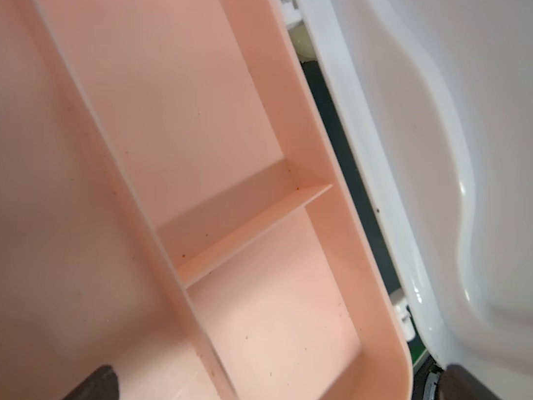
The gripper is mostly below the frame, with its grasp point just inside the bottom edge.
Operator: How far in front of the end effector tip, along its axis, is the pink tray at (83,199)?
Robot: Along where the gripper points, the separation between its tips and the pink tray at (83,199) is 36mm.
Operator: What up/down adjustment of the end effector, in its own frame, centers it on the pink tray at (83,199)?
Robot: For the arm to point straight at the pink tray at (83,199), its up/down shift in the end effector's frame is 41mm up.
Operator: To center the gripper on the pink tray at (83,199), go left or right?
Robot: To center on the pink tray at (83,199), the arm must translate left.
